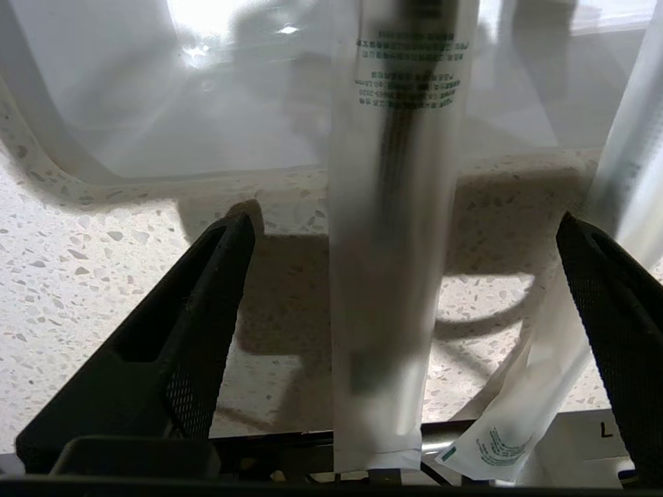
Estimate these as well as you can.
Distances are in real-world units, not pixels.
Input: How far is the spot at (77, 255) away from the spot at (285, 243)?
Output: approximately 0.068 meters
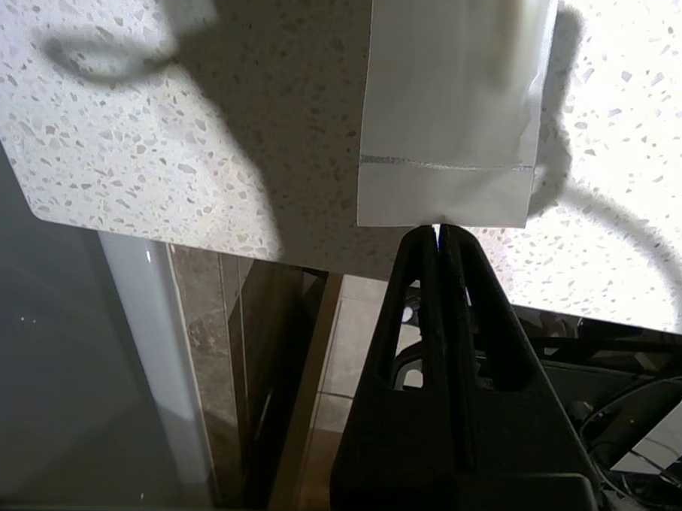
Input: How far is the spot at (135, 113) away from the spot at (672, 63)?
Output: approximately 0.187 meters
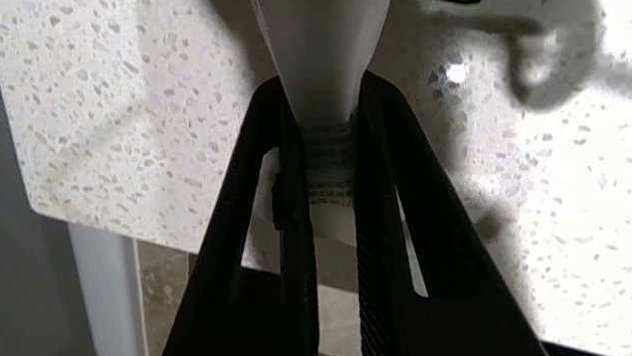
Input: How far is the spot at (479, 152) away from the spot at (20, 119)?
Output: approximately 0.165 meters
